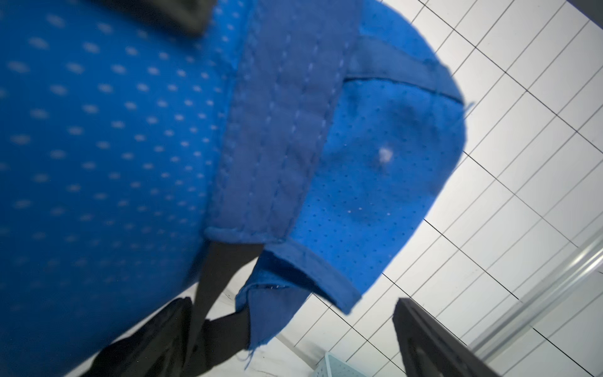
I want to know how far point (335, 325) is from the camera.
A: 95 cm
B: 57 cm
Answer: B: 57 cm
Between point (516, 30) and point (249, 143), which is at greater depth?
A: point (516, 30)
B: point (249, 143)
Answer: A: point (516, 30)
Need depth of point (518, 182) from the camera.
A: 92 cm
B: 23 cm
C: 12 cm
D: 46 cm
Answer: D: 46 cm
